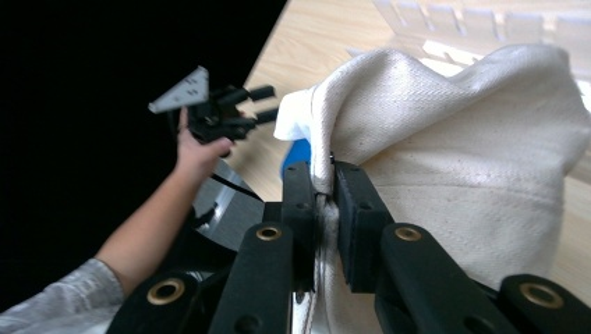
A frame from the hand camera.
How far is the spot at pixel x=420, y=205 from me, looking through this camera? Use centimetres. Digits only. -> 14.5
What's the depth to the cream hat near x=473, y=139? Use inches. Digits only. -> 5.4
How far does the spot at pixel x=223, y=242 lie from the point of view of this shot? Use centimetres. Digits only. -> 162.4
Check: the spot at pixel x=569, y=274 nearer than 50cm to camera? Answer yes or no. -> Yes
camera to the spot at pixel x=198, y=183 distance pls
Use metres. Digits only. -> 0.511
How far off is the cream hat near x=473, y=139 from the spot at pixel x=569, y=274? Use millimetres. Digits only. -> 201
